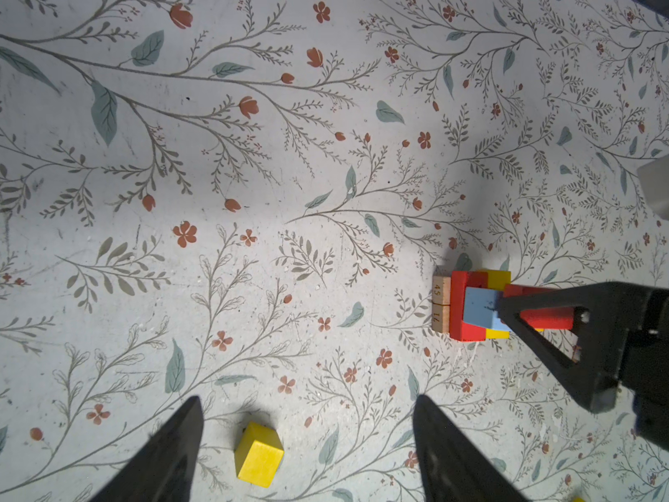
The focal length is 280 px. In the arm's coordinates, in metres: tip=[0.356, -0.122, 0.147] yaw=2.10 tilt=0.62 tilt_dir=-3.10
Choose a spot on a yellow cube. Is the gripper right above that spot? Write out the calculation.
Yellow cube: at (261, 452)
Where the gripper would land: (250, 333)
Gap right in the image ≈ 0.004 m
Gap up in the image ≈ -0.072 m
Image right, in the arm's axes = (cos(yaw), sin(yaw)) = (cos(2.10), sin(2.10)) = (-0.505, 0.863)
Image up, in the arm's axes = (-sin(yaw), cos(yaw)) = (-0.863, -0.505)
Move = gap right × image right + gap up × image up = 0.004 × (-0.505, 0.863) + (-0.072) × (-0.863, -0.505) = (0.060, 0.040) m
Goal = tip + move = (0.356, -0.122) + (0.060, 0.040) = (0.416, -0.082) m
Distance to move = √(0.060² + 0.040²) = 0.072 m
Lined up (within 0.02 m)? 0.072 ≥ 0.02, so no
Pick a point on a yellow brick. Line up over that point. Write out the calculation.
Yellow brick: at (497, 276)
Where the gripper would land: (250, 333)
Gap right in the image ≈ 0.228 m
Gap up in the image ≈ 0.041 m
Image right, in the arm's axes = (cos(yaw), sin(yaw)) = (cos(2.10), sin(2.10)) = (-0.505, 0.863)
Image up, in the arm's axes = (-sin(yaw), cos(yaw)) = (-0.863, -0.505)
Move = gap right × image right + gap up × image up = 0.228 × (-0.505, 0.863) + 0.041 × (-0.863, -0.505) = (-0.151, 0.176) m
Goal = tip + move = (0.356, -0.122) + (-0.151, 0.176) = (0.205, 0.054) m
Distance to move = √((-0.151)² + 0.176²) = 0.232 m
Lined up before moving (within 0.02 m)? 0.232 ≥ 0.02, so no
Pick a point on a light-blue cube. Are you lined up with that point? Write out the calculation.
Light-blue cube: at (481, 314)
Where the gripper would land: (250, 333)
Gap right in the image ≈ 0.184 m
Gap up in the image ≈ 0.011 m
Image right, in the arm's axes = (cos(yaw), sin(yaw)) = (cos(2.10), sin(2.10)) = (-0.505, 0.863)
Image up, in the arm's axes = (-sin(yaw), cos(yaw)) = (-0.863, -0.505)
Move = gap right × image right + gap up × image up = 0.184 × (-0.505, 0.863) + 0.011 × (-0.863, -0.505) = (-0.102, 0.153) m
Goal = tip + move = (0.356, -0.122) + (-0.102, 0.153) = (0.254, 0.031) m
Distance to move = √((-0.102)² + 0.153²) = 0.184 m
Lined up (within 0.02 m)? 0.184 ≥ 0.02, so no
